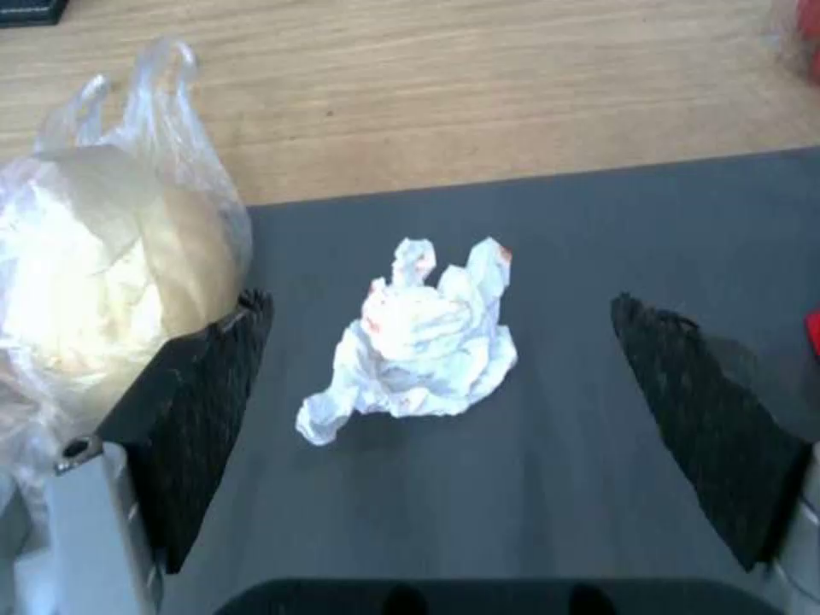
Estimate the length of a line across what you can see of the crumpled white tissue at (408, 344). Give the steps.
True span ≈ 5.5 cm
Edge pixels: (360, 317), (491, 392)
Apparent span = √((491 − 360)² + (392 − 317)²) = 151 px
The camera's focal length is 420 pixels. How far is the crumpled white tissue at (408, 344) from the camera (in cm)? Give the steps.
Distance from the camera = focal length × true span ÷ apparent span = 420 × 5.5 ÷ 151 = 15.3 cm
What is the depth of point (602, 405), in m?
0.162
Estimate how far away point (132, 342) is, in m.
0.142
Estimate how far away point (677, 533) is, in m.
0.143
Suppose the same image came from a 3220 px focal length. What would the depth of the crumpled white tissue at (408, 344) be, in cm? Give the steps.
Distance from the camera = focal length × true span ÷ apparent span = 3220 × 5.5 ÷ 151 = 117.3 cm
